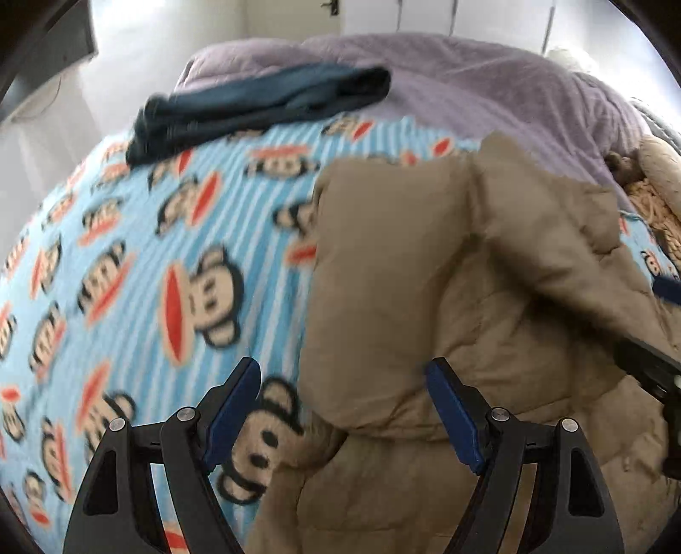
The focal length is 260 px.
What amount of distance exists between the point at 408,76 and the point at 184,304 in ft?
2.352

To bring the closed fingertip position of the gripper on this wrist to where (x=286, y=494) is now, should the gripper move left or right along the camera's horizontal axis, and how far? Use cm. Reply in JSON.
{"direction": "left", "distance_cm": 3.1}

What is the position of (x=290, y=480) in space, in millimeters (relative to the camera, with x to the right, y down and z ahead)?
(-29, 106, 118)

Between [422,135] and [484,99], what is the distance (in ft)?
1.435

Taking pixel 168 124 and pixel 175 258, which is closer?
pixel 175 258

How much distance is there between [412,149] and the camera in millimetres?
285

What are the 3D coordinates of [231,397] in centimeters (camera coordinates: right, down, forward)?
(-3.8, 3.6, 7.9)

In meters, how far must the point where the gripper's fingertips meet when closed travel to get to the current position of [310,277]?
0.077

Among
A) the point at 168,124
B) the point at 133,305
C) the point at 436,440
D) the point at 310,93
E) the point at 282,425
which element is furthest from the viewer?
the point at 310,93

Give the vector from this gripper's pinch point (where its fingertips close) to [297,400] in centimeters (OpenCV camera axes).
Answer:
(-2.7, 3.1, 1.6)

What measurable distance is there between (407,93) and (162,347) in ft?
1.897

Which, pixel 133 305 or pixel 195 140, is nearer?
pixel 133 305

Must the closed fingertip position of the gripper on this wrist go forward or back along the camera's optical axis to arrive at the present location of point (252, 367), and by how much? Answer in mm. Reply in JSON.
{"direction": "back", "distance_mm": 29}

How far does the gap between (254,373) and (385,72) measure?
476 mm

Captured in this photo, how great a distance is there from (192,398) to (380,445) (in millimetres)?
121

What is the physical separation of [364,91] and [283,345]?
423 millimetres

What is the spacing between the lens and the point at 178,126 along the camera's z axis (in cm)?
24.8

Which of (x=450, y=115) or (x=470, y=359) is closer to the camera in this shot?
(x=470, y=359)

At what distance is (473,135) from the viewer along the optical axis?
0.357 meters

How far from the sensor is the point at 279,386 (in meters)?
0.150

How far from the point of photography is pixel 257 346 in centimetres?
16.3

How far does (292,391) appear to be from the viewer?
0.149 metres

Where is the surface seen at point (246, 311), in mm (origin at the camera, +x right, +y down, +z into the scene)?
(-67, 14, 174)

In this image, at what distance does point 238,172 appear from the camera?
248mm

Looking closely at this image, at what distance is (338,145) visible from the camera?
0.946 feet

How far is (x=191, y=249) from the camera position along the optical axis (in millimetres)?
198

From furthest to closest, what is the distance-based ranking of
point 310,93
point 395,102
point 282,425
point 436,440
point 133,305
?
point 395,102 → point 310,93 → point 133,305 → point 282,425 → point 436,440
